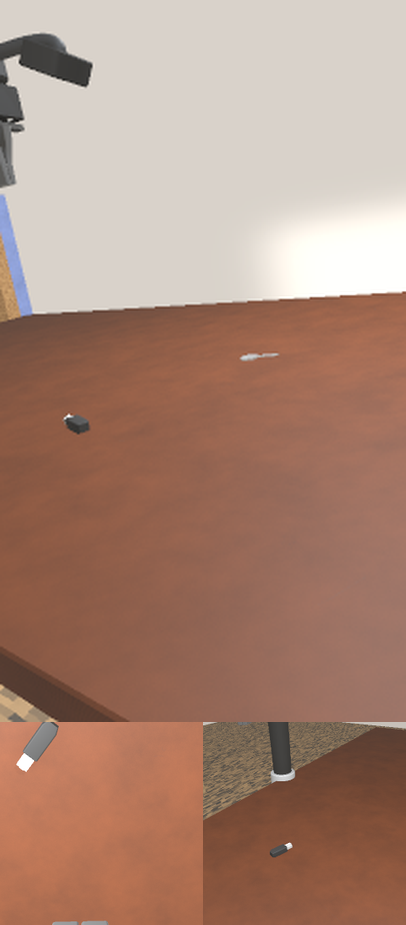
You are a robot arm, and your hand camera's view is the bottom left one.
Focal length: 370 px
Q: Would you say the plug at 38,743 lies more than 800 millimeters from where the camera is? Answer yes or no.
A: no
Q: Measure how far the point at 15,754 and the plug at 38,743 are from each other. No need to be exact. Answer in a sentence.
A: A straight line from the point at 15,754 to the plug at 38,743 would be 31 millimeters long.
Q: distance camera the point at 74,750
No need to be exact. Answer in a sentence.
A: Relative to the camera, the point at 74,750 sits at a depth of 365 millimeters.
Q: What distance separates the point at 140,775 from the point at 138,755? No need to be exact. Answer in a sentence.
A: The real-world distance between the point at 140,775 and the point at 138,755 is approximately 21 millimeters.
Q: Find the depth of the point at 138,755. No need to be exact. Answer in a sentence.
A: The camera sees the point at 138,755 at a depth of 371 millimeters.
